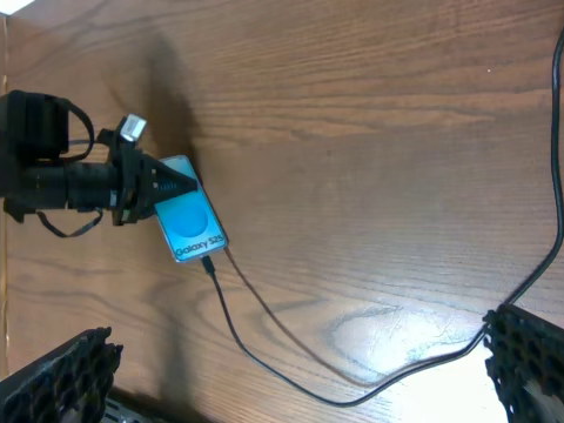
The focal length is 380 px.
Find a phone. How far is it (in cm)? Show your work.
Position in the image: (190, 227)
Opposite edges: (159, 219), (206, 198)
Apparent span = sqrt((206 - 159)^2 + (219 - 198)^2) = 51 px
Real span: about 6.6 cm
Depth = focal length * real span / apparent span = 380 * 6.6 / 51 = 49.2 cm
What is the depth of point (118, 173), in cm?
44.9
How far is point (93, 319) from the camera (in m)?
0.671
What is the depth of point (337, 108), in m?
0.418
